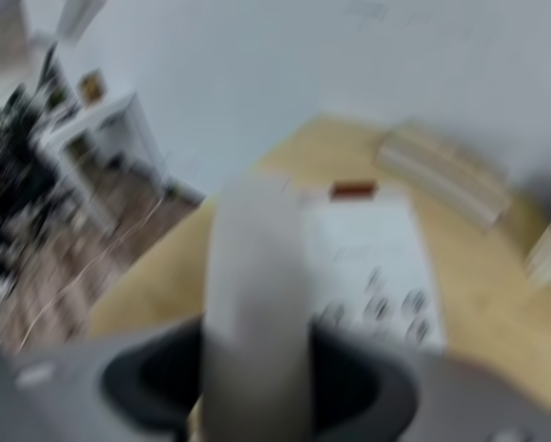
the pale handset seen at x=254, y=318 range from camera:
93 millimetres
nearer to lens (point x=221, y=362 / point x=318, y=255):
Point x=221, y=362
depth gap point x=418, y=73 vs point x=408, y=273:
169 millimetres
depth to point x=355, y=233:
147 millimetres
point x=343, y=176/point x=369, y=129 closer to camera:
Point x=343, y=176
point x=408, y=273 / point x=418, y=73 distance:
433 millimetres
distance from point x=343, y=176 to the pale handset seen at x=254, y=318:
268 millimetres
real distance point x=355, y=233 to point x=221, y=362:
126 millimetres
